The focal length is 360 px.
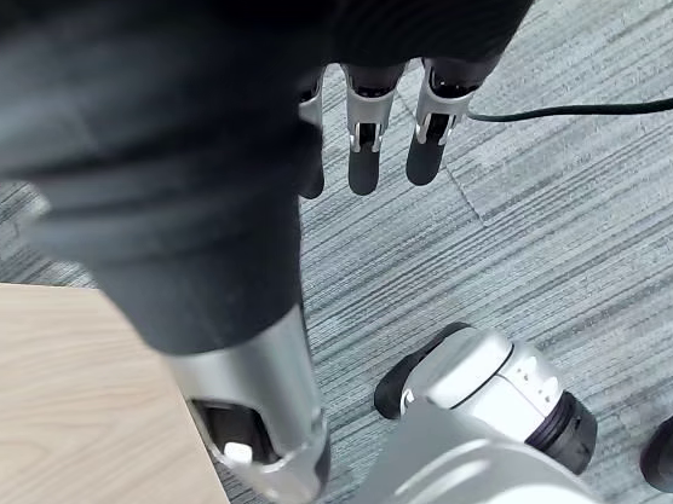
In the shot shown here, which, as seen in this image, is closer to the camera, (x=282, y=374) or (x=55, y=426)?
(x=282, y=374)

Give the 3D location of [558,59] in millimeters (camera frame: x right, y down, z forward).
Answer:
(334, -289, 590)

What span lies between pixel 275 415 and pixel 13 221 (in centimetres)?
95.5

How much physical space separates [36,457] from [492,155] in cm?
70.3

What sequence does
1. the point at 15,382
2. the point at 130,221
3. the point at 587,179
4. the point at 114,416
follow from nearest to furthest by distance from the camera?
1. the point at 130,221
2. the point at 15,382
3. the point at 114,416
4. the point at 587,179

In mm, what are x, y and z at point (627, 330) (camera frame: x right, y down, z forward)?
(406, 111, 528)

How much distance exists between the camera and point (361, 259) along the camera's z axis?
0.608 m

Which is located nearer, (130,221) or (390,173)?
(130,221)

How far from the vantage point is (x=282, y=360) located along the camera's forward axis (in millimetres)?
64

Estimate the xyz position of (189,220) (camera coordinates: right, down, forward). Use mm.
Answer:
(-20, -4, 49)

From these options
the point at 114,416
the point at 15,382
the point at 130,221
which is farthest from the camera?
the point at 114,416

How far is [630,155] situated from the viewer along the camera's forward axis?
0.558 meters

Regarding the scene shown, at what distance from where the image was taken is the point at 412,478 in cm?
14.0

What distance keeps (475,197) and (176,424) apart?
1.983ft

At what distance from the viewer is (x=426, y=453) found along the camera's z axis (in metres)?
0.168

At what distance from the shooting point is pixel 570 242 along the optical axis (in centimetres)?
55.7

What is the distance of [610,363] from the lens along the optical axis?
0.526 metres

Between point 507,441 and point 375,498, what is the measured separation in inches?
2.32

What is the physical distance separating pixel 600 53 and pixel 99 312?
33.57 inches

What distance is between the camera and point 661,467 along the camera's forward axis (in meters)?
0.457

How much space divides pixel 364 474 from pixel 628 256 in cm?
50.3

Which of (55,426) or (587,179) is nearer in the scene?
(55,426)

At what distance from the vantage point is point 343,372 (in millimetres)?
588
